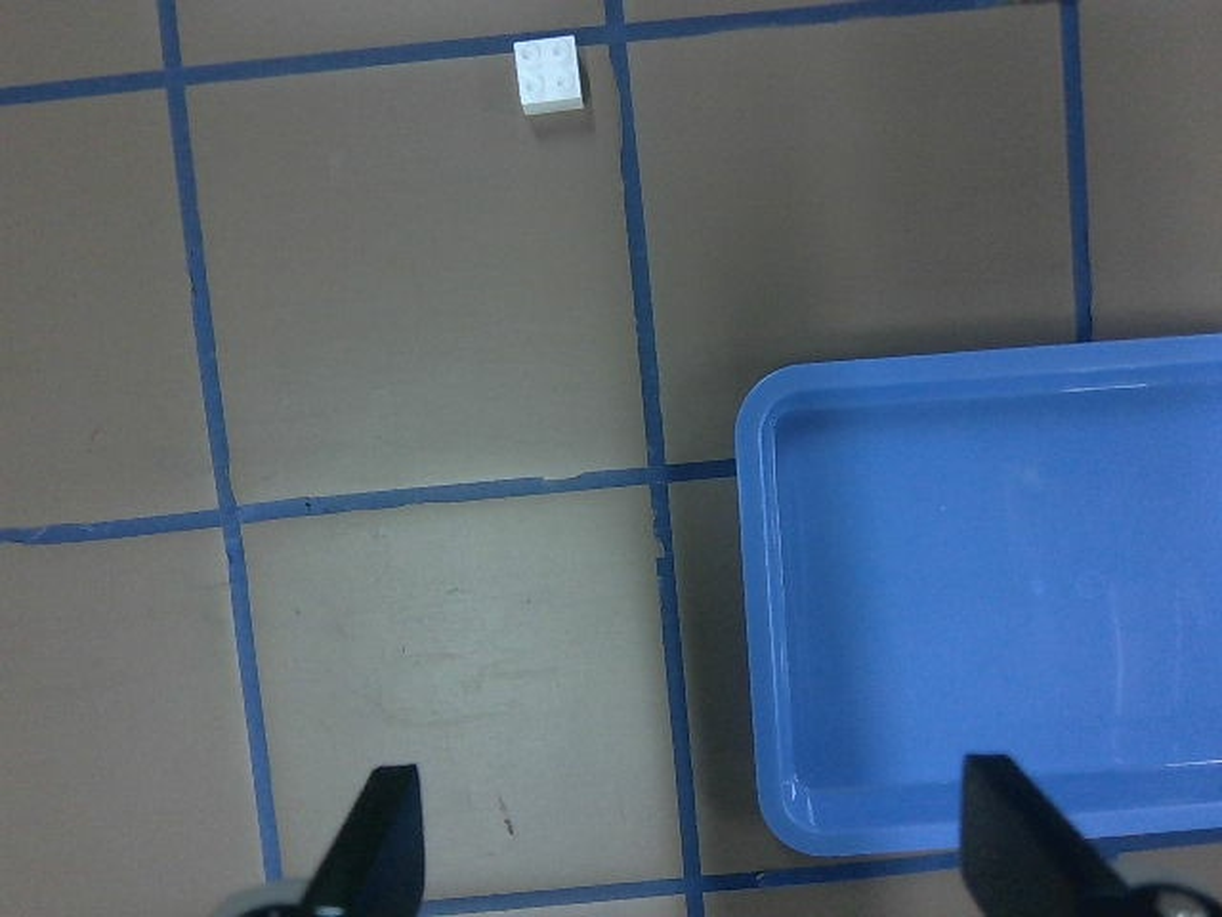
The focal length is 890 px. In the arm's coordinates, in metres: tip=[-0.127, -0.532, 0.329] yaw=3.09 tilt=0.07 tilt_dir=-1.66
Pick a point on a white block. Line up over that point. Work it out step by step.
White block: at (548, 81)
Going straight down, the gripper lands at: (642, 539)
Error right in the picture ≈ -0.044 m
Error up in the picture ≈ 0.243 m
Picture right, in the arm's axes = (cos(yaw), sin(yaw)) = (cos(3.09), sin(3.09)) = (-0.999, 0.052)
Picture up, in the arm's axes = (-sin(yaw), cos(yaw)) = (-0.052, -0.999)
Move = error right × picture right + error up × picture up = -0.044 × (-0.999, 0.052) + 0.243 × (-0.052, -0.999) = (0.031, -0.245) m
New position = tip + move = (-0.127, -0.532) + (0.031, -0.245) = (-0.096, -0.777) m
Distance to move = √(0.031² + (-0.245)²) = 0.247 m
Lined up before the move (within 0.02 m)? 0.247 ≥ 0.02, so no
